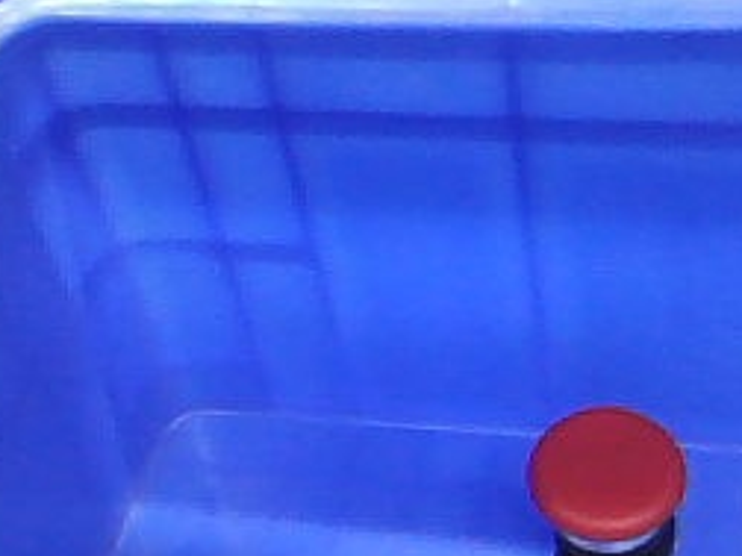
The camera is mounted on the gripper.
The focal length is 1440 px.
Q1. Does a rightward nudge carry the red button @ (605, 466) away from the centre or toward the centre of the image?
A1. away from the centre

Q2. Of the left or right border of the picture, which does the blue crate @ (186, 330) sit away from?
A2. right

